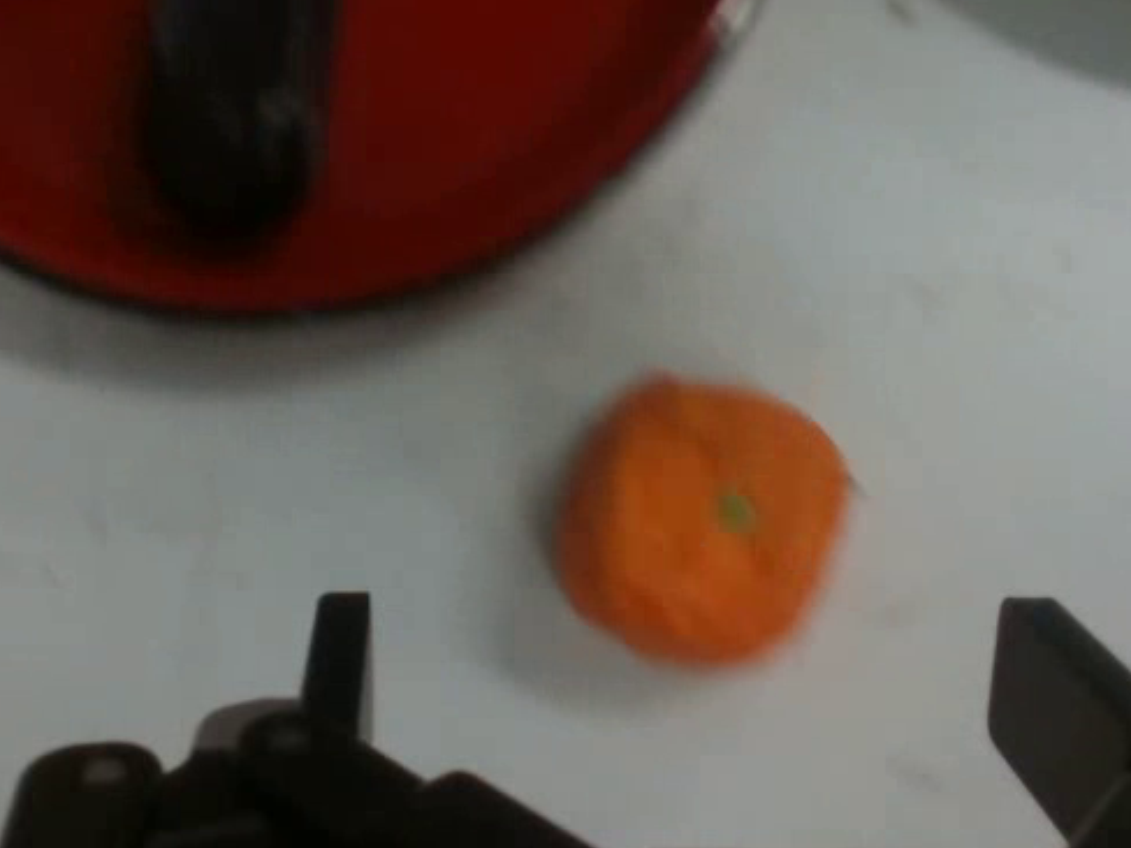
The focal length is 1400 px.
Jaw opening for the orange at (703, 517) in inches? Just the number.
Answer:
2.2
which of the orange at (703, 517) and the red plate at (511, 84) does the camera see from farther away
Answer:
red plate
Camera-to-purple eggplant at (246, 28) range in inches? Just the number.
Answer:
12.1
